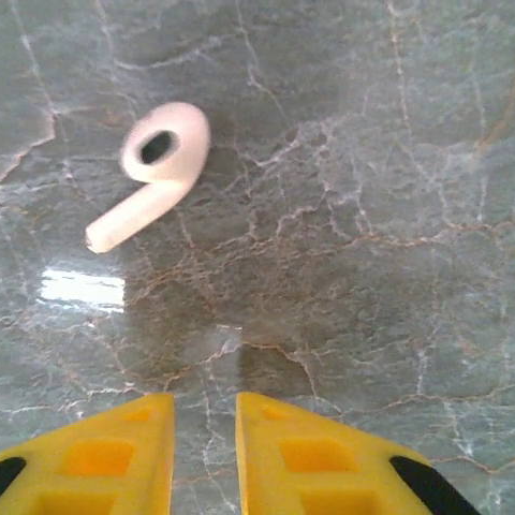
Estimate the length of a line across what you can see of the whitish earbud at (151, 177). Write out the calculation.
Physical span ≈ 3.1 cm
Edges: (118, 244), (189, 103)
Span in the image = sqrt((189 - 118)^2 + (244 - 103)^2) = 158 px
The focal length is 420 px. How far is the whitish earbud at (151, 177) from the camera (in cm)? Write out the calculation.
Depth = focal length * physical span / span in the image = 420 * 3.1 / 158 = 8.2 cm
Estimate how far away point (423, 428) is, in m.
0.10
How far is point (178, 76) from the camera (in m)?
0.07
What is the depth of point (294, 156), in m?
0.08
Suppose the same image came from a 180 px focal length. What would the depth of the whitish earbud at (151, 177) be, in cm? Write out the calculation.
Depth = focal length * physical span / span in the image = 180 * 3.1 / 158 = 3.5 cm
